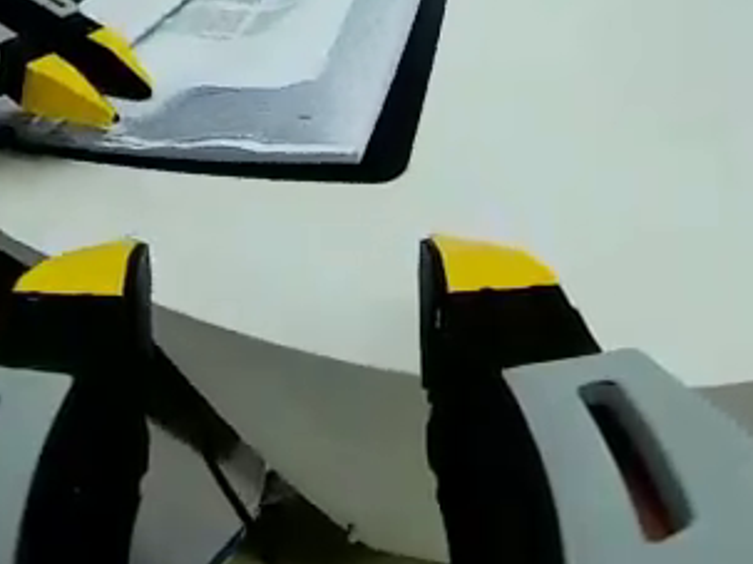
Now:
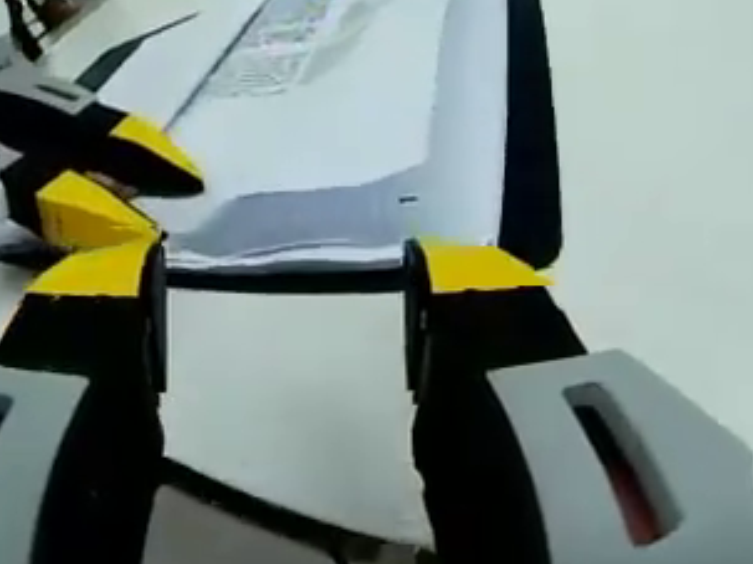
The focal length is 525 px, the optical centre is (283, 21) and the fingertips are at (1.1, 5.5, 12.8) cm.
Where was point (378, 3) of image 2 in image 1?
out of view
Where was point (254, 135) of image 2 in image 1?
[198, 64]
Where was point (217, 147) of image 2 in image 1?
[167, 68]
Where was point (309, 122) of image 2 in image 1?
[241, 62]
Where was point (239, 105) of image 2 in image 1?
[190, 41]
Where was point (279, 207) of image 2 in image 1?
[209, 106]
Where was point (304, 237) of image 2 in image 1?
[225, 129]
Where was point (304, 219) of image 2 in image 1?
[227, 117]
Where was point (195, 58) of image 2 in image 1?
[158, 0]
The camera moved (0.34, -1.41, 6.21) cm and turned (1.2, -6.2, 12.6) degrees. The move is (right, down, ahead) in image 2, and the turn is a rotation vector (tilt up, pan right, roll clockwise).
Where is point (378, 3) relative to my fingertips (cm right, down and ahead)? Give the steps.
Match in image 1: out of view, so can't triangulate
Estimated depth: about 29.1 cm
Right of the camera = (x - centre x) * depth / focal length = (378 - 283) * 29.1 / 525 = 5.3 cm
Down from the camera = (y - centre y) * depth / focal length = (3 - 21) * 29.1 / 525 = -1.0 cm
Offset = (right, down, depth) - fingertips = (5.3, -1.0, 29.1) - (1.1, 5.5, 12.8) = (4.2, -6.5, 16.3) cm
Between the fingers? no
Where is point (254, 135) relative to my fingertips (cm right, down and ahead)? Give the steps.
Match in image 1: (198, 64)
Lens distortion: small
Corrected for the turn = (198, 64) rotated by (-1.2, 6.2, -12.6) degrees = (267, 86)
Parallax in y = 86 - 135 = -49 px
Pixels from centre = 86 - 21 = 65 px
Depth = (focal length * move down - pixels from centre * move ahead) / parallax = (525 * (-1.41) - 65 * 6.21) / (-49) = (-740.25 - 403.65) / (-49) = -1143.9 / (-49) = 23.3 cm
Right of the camera = (x - centre x) * depth / focal length = (254 - 283) * 23.3 / 525 = -1.3 cm
Down from the camera = (y - centre y) * depth / focal length = (135 - 21) * 23.3 / 525 = 5.1 cm
Offset = (right, down, depth) - fingertips = (-1.3, 5.1, 23.3) - (1.1, 5.5, 12.8) = (-2.4, -0.4, 10.5) cm
Between the fingers? no
